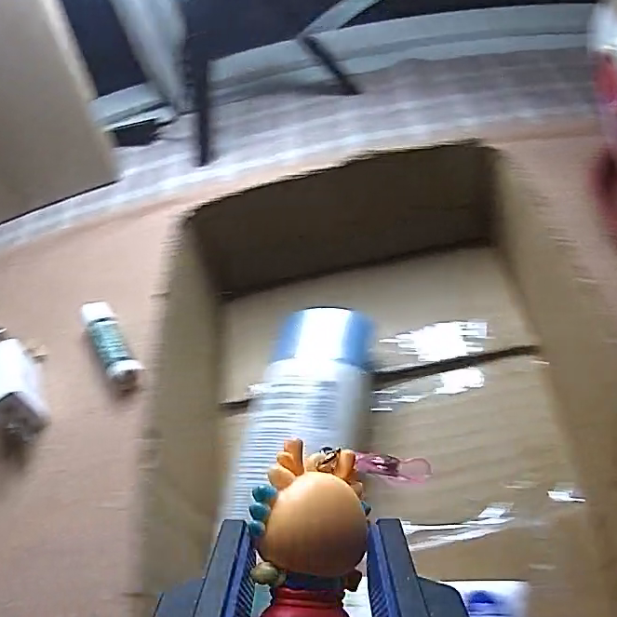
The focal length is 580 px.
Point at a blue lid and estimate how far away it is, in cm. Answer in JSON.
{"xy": [324, 333], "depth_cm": 25.3}
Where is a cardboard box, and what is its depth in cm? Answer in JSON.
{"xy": [504, 379], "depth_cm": 25.2}
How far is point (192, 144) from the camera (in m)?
0.458
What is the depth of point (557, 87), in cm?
39.4
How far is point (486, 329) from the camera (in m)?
0.267
